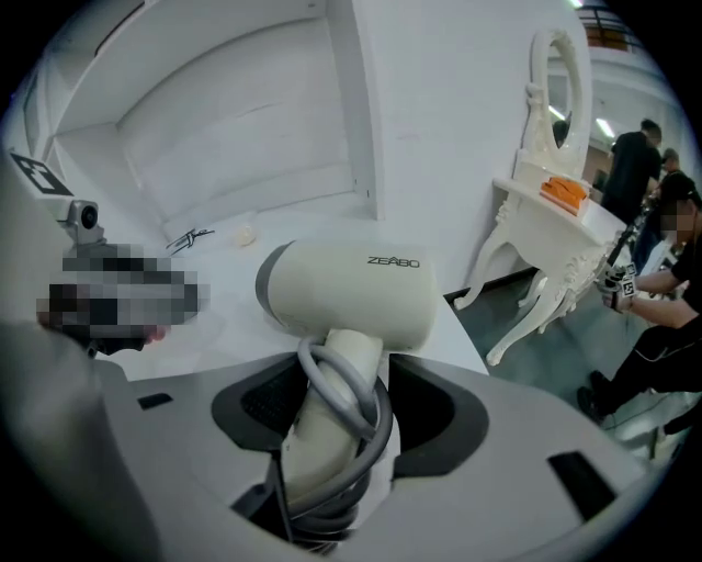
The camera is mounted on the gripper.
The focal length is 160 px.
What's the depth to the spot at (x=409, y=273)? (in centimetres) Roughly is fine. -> About 8 centimetres from the camera.
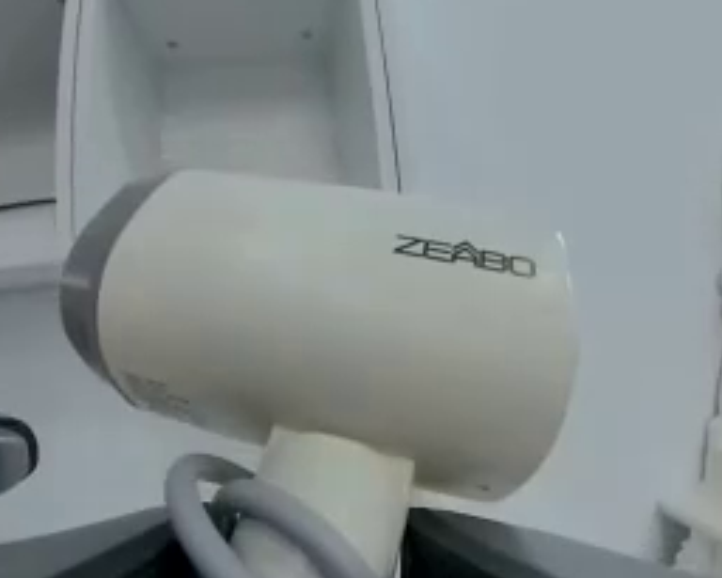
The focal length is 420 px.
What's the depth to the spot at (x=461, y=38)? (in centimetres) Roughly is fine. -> About 65 centimetres from the camera.
